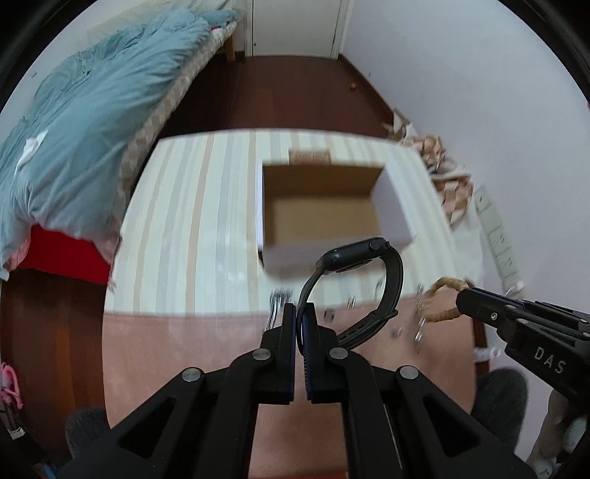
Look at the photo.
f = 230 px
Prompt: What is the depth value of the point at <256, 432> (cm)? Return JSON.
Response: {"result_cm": 20.0}

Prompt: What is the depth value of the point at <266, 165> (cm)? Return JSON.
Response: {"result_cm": 27.3}

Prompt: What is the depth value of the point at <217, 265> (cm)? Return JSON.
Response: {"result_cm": 28.3}

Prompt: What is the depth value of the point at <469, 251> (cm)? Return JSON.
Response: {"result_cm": 63.2}

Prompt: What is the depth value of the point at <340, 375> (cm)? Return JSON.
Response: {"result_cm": 6.8}

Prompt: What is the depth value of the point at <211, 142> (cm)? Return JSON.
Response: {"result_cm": 37.7}

